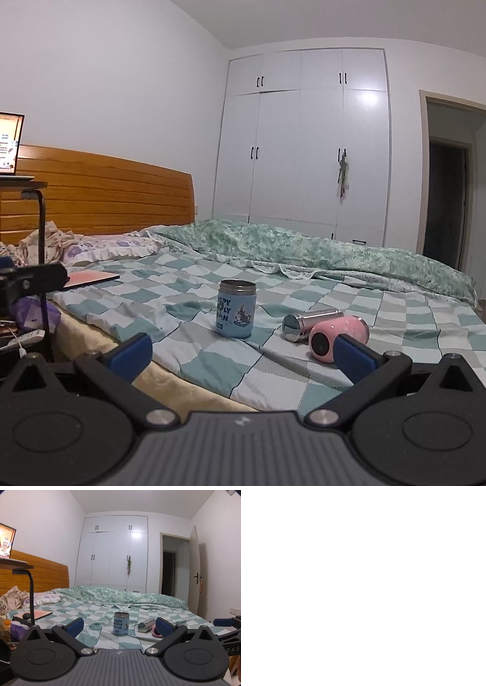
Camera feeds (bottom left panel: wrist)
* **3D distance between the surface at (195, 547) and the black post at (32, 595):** 2.48 m
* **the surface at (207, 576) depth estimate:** 1.81 m
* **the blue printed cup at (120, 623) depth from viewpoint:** 0.55 m
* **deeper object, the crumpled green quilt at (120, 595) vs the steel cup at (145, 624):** the crumpled green quilt
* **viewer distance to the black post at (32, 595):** 0.33 m
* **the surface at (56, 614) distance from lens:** 0.77 m
